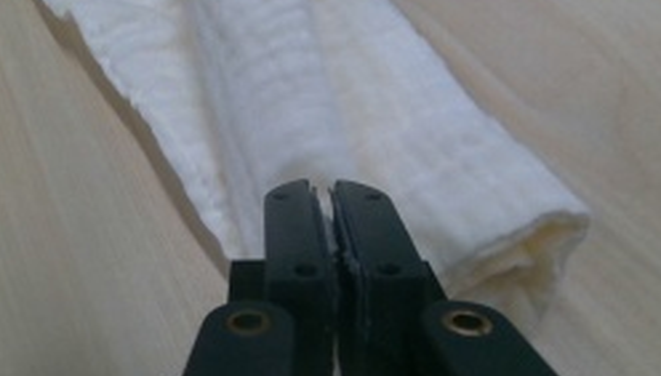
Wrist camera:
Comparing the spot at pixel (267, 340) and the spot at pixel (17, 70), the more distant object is the spot at pixel (17, 70).
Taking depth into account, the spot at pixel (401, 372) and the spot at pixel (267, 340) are 0.8 in apart.
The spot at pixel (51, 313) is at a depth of 5.3 in.
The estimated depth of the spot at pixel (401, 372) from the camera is 3.0 in.
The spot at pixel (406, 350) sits 3.0 in from the camera.
